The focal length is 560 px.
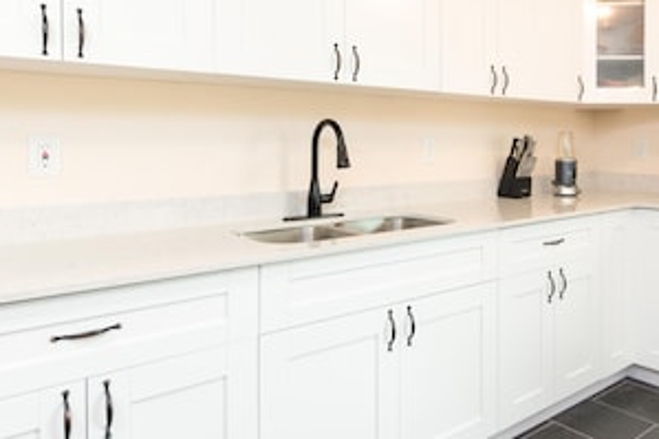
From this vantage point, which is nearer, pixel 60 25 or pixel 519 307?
pixel 60 25

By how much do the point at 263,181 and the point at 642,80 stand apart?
6.68 ft

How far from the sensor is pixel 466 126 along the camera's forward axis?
2765 millimetres

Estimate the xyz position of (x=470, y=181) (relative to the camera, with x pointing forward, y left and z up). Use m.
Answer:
(2.80, -0.74, 0.20)

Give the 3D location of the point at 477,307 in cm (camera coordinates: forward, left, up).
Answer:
(204, -56, -32)

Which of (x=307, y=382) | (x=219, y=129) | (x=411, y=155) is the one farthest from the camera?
(x=411, y=155)

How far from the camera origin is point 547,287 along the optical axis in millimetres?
2266

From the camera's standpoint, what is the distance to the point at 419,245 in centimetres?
188

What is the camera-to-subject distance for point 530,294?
221cm

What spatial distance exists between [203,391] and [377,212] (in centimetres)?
109

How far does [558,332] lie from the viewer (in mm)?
2329

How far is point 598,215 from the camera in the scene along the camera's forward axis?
2.45 m

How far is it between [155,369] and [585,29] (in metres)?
2.52

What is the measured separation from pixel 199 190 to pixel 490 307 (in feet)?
3.75

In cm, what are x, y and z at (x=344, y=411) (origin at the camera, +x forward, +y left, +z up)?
(178, -7, -57)

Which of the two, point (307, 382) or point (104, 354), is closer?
point (104, 354)

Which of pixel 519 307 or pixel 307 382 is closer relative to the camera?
pixel 307 382

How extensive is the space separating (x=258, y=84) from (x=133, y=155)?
49cm

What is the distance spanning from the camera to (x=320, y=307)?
66.9 inches

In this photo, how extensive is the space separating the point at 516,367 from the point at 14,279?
169cm

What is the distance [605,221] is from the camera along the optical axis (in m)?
2.49

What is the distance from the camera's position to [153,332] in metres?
1.47

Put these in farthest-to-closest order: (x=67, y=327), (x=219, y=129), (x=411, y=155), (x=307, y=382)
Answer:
1. (x=411, y=155)
2. (x=219, y=129)
3. (x=307, y=382)
4. (x=67, y=327)
